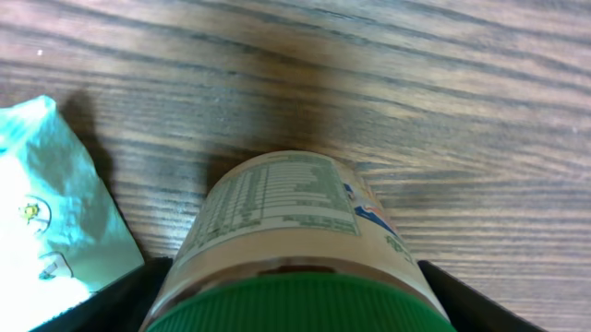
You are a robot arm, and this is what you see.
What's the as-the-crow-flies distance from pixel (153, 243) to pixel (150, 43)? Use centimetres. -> Best guess: 7.3 centimetres.
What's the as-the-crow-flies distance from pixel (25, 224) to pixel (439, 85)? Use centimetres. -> Best guess: 12.8 centimetres.
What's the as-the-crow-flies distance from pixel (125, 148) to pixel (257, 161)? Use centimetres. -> Best guess: 4.6 centimetres.
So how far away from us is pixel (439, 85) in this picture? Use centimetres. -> I'd estimate 9.8 centimetres.
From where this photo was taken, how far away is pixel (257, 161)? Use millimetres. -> It's roughly 100 millimetres from the lens.
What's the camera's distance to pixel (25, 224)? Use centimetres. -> That's 8.0 centimetres.
